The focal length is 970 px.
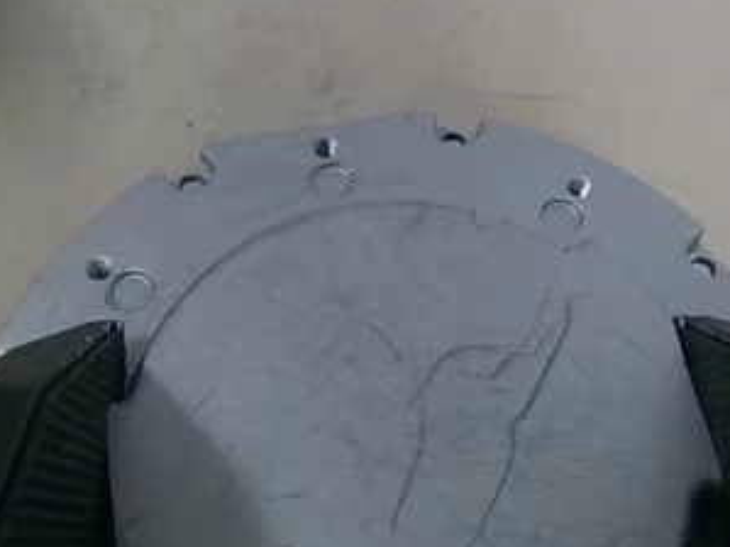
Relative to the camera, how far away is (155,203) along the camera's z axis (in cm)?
11.2

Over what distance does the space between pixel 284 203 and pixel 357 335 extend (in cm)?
1.9

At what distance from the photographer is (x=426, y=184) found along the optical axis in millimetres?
111

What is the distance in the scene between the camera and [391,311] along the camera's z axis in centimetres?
10.1

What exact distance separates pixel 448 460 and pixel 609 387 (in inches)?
0.73

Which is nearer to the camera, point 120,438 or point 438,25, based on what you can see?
point 120,438

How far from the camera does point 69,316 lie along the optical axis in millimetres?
103

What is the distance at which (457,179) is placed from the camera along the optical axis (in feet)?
0.367

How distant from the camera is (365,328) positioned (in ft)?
0.327

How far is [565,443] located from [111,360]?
0.045 metres

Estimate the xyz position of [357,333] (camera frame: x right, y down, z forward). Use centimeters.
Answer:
(-0.1, 0.6, 9.9)

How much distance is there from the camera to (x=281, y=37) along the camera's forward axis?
0.178 m

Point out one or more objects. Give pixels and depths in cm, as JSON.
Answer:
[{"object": "lid", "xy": [411, 477], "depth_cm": 9.1}]

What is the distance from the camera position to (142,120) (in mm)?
167

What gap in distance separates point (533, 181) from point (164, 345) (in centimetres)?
4.6

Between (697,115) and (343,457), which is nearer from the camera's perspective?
(343,457)

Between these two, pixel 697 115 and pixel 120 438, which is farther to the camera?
pixel 697 115

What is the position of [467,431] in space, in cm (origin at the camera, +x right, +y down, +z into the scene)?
(1.0, 1.5, 9.4)
